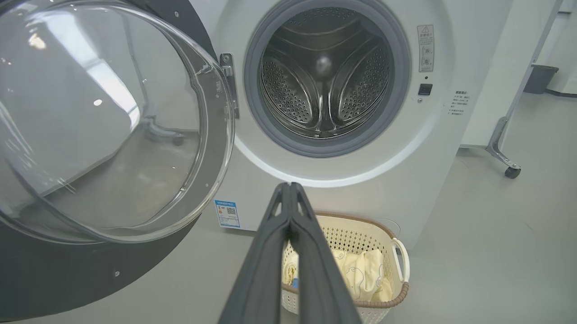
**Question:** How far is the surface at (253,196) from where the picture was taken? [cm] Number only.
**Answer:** 61.0

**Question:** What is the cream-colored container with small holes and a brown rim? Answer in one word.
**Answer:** Basket

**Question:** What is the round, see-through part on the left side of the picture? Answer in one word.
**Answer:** Door

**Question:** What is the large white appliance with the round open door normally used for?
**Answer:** Washing clothes

